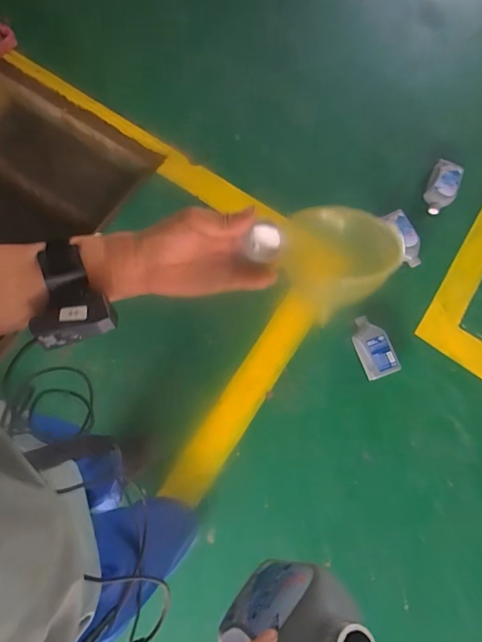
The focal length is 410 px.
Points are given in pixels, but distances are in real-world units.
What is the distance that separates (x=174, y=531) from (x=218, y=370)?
28.10 inches

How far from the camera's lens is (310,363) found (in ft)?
4.656

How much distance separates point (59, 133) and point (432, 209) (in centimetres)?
162.7

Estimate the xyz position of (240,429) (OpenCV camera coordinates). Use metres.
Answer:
(-0.001, 0.352, 1.314)

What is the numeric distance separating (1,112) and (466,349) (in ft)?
6.939

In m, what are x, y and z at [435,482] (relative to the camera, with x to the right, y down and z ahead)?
(0.640, 0.530, 1.333)

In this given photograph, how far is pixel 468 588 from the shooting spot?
1265 mm

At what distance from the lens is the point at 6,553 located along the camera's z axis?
340 millimetres

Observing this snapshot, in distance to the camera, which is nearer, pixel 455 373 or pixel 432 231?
pixel 455 373

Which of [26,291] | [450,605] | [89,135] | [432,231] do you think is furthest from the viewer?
[89,135]

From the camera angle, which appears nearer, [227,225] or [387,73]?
[227,225]

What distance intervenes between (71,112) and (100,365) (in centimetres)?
105.5

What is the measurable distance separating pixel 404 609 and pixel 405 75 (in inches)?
79.32

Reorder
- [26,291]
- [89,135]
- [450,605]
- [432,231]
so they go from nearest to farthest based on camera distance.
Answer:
1. [26,291]
2. [450,605]
3. [432,231]
4. [89,135]

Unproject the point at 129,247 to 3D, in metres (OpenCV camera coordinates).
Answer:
(-0.106, -0.069, 0.383)

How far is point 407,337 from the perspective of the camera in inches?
56.17

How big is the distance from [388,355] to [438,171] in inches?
29.47

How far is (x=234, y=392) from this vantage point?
1351 mm

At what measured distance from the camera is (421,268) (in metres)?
1.496

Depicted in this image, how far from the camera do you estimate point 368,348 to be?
135.7 cm

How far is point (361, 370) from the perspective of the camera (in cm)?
137.4

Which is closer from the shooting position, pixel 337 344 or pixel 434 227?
pixel 337 344

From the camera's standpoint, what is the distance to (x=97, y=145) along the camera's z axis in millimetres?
1829
